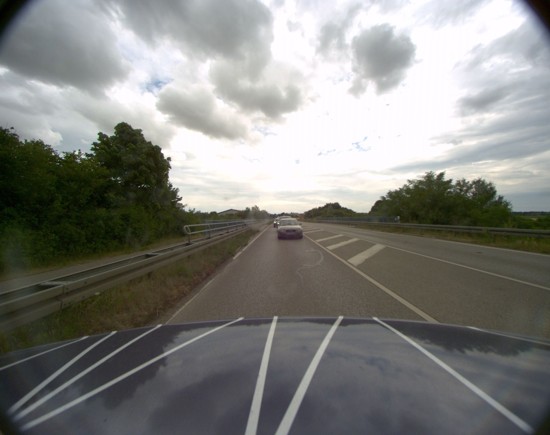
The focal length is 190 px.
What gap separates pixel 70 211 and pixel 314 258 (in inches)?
426

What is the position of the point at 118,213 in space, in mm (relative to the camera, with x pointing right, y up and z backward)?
(-7805, 296, -9548)

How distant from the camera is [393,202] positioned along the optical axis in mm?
19899

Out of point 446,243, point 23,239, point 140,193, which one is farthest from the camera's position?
point 140,193

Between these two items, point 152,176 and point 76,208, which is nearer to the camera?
point 76,208

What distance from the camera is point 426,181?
55.1 ft

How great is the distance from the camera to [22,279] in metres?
5.85

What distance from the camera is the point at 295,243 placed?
12.3 m

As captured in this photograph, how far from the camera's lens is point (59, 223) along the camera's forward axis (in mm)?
8109

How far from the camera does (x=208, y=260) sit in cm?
661

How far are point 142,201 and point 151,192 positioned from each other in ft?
8.45

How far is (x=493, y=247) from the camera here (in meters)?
8.43

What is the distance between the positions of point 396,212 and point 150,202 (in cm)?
2020

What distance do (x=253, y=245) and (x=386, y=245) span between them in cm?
736

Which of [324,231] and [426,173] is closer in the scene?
[426,173]

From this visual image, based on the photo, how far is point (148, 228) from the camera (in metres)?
11.0

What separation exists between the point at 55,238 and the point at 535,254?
704 inches

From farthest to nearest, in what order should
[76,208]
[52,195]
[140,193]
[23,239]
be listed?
[140,193]
[76,208]
[52,195]
[23,239]

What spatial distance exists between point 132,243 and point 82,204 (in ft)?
8.85

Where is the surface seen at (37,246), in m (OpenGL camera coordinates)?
(-8.67, -0.97, -7.00)

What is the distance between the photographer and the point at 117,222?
966 cm

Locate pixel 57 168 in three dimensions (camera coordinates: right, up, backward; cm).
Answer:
(-993, 231, -877)

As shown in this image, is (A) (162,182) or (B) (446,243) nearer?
(B) (446,243)
